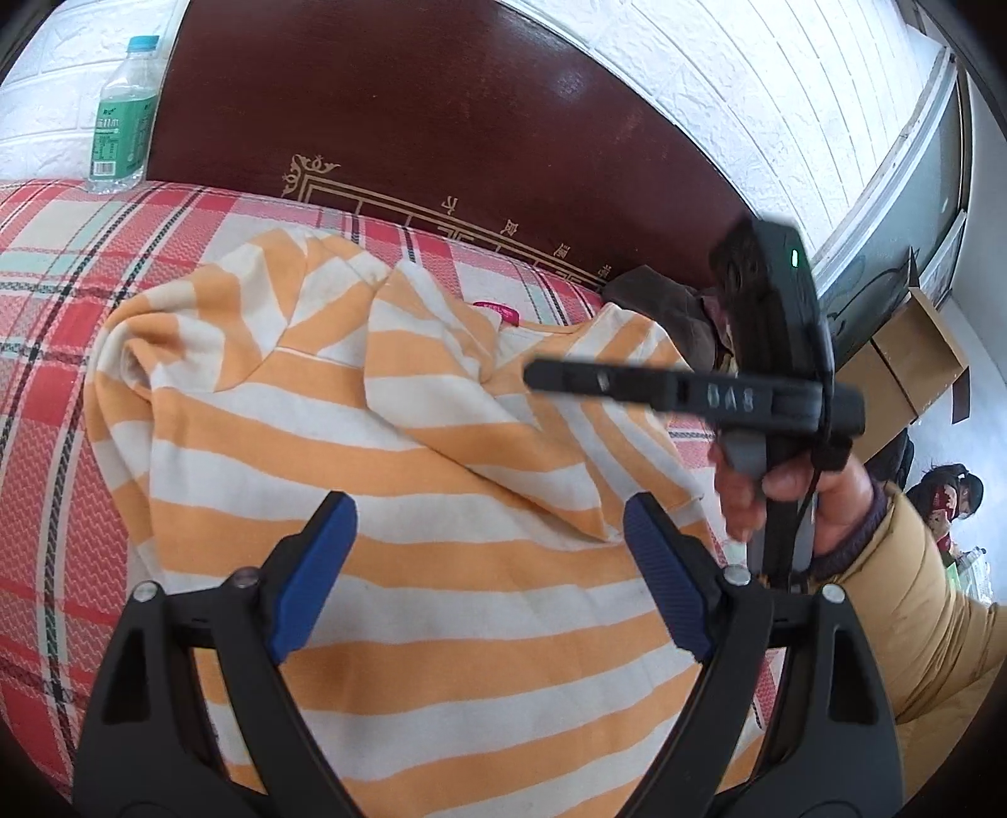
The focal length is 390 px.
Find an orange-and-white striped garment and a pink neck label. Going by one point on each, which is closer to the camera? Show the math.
Orange-and-white striped garment: pixel (491, 660), depth ≈ 13.1 cm
Pink neck label: pixel (508, 313), depth ≈ 29.5 cm
Depths: 13.1 < 29.5
Closer: orange-and-white striped garment
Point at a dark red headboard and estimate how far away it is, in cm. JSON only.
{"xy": [459, 120], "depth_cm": 28.2}
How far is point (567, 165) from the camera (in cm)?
34.0
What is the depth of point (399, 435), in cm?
18.3
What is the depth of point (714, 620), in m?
0.06
